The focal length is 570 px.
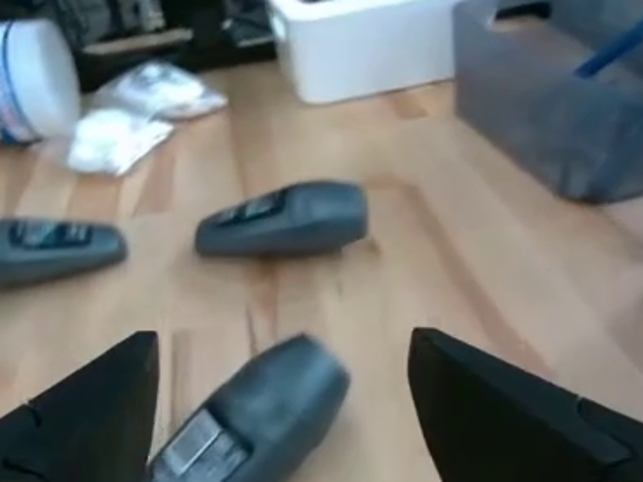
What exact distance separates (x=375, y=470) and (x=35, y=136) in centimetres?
44.7

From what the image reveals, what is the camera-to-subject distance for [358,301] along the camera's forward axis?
0.324 metres

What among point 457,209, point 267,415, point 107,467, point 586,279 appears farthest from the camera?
point 457,209

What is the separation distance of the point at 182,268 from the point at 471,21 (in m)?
0.277

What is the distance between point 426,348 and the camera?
103 mm

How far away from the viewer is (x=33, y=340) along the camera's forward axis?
0.312 m

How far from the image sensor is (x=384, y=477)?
0.238m

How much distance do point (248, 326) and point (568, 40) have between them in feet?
1.255

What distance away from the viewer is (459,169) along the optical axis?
428 millimetres

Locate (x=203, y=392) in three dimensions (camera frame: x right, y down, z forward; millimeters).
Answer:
(-60, 76, 277)

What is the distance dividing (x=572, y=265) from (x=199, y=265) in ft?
0.717

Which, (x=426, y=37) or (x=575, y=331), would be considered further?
(x=426, y=37)

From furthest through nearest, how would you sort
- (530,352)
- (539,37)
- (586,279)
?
(539,37)
(586,279)
(530,352)

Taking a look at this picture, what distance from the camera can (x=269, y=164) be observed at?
0.458 meters

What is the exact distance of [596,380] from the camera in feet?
0.897

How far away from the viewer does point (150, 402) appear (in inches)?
3.70

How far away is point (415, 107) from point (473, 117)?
6.0 cm

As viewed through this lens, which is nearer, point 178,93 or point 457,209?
point 457,209

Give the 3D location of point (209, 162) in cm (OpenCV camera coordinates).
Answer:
(-9.4, -6.5, 46.9)

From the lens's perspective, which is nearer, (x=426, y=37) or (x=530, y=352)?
(x=530, y=352)

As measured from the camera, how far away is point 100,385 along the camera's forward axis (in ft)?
0.248

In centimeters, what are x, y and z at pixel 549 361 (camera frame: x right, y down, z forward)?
(10.7, 5.7, 28.4)

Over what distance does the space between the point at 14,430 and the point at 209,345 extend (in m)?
0.245
